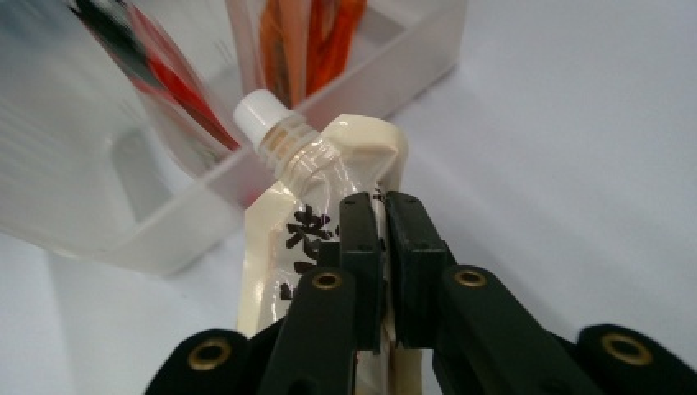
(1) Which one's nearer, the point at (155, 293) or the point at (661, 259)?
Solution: the point at (661, 259)
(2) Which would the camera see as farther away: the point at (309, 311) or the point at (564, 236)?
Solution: the point at (564, 236)
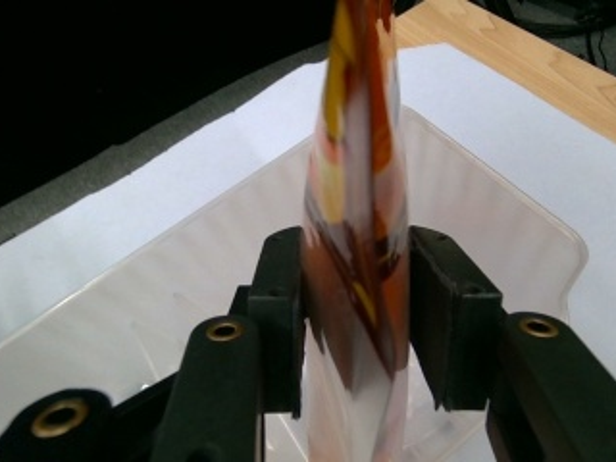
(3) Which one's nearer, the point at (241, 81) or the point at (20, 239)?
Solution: the point at (20, 239)
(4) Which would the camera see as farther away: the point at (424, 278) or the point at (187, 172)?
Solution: the point at (187, 172)
